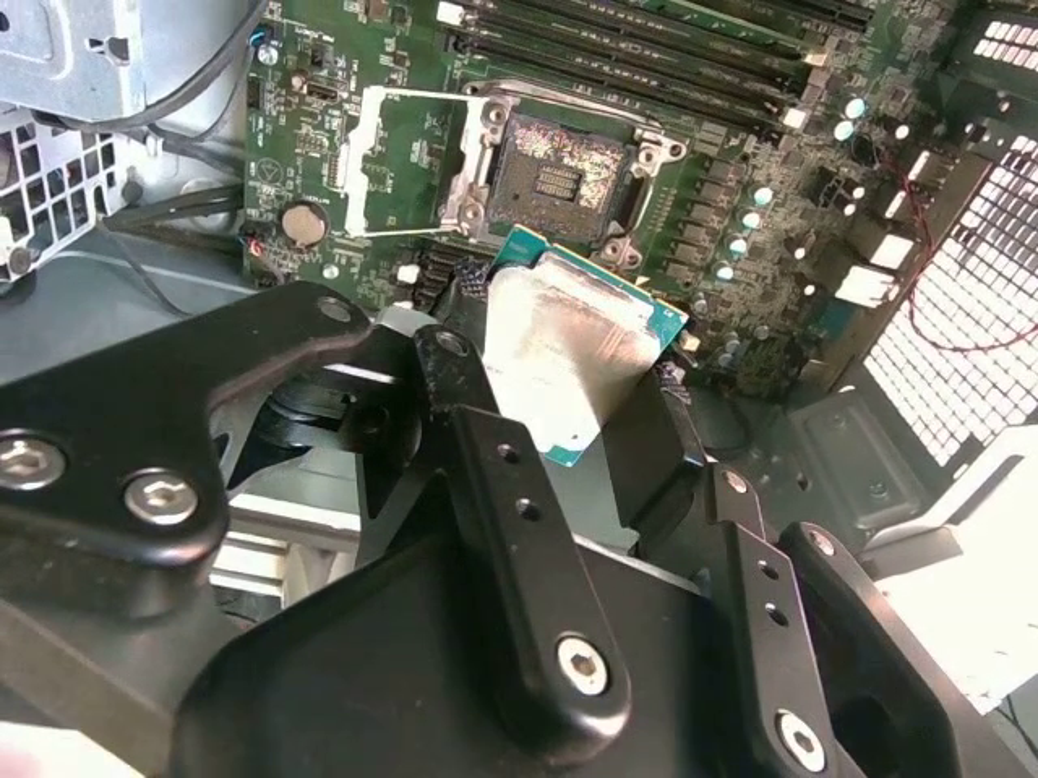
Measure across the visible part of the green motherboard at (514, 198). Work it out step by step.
Actual size ~ 29.2 cm
Opposite edges: (247, 198), (868, 198)
Size in the image = 868 - 247 = 621 px
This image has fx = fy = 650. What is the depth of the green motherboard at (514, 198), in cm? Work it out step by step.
Distance = focal length * actual size / size in the image = 650 * 29.2 / 621 = 30.6 cm
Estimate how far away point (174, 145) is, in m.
0.31
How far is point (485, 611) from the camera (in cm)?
6.9
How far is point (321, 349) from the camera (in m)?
0.10
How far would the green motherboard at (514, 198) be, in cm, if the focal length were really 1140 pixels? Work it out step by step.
Distance = focal length * actual size / size in the image = 1140 * 29.2 / 621 = 53.6 cm
